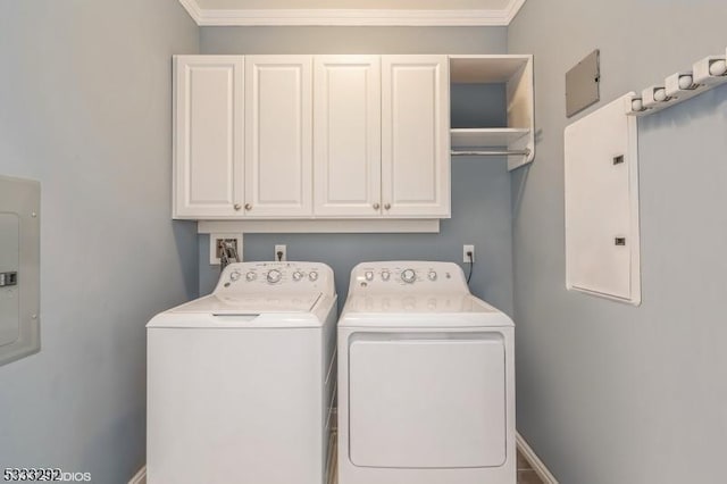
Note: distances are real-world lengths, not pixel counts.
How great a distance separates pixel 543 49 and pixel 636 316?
4.43 ft

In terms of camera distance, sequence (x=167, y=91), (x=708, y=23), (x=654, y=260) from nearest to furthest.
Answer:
(x=708, y=23) < (x=654, y=260) < (x=167, y=91)

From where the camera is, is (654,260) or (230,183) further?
(230,183)

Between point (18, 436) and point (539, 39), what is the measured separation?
2.59 m

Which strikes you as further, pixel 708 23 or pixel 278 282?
pixel 278 282

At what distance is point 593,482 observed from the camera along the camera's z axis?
1468 millimetres

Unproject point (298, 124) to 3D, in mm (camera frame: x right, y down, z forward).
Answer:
(-345, -621, 2072)

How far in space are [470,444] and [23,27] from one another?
2.02 m

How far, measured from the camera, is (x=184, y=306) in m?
1.66

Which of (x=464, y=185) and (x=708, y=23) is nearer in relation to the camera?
(x=708, y=23)

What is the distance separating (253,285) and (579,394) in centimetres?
160

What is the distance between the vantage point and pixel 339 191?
2.09 m

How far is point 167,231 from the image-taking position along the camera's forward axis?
6.70 feet

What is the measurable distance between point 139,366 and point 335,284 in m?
1.10

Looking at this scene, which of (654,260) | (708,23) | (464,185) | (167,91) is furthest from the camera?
(464,185)

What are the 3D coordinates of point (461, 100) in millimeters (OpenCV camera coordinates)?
(608, -875, 2428)

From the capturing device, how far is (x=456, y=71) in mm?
2256

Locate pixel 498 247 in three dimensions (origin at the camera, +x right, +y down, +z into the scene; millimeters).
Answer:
(826, 31, 2406)

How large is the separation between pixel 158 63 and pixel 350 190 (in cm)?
113

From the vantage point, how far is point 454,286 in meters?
2.11

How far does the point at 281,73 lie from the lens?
2070 millimetres

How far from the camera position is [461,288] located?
2107 mm

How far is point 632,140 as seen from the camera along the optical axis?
4.03 ft
